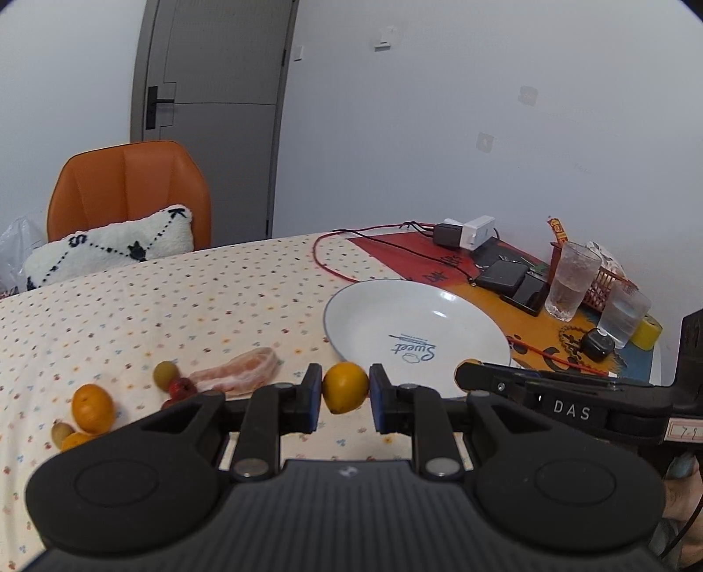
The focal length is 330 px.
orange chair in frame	Yes.
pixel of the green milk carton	Not in the image.
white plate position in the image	<374, 317>
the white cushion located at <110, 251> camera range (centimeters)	62
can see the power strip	Yes.
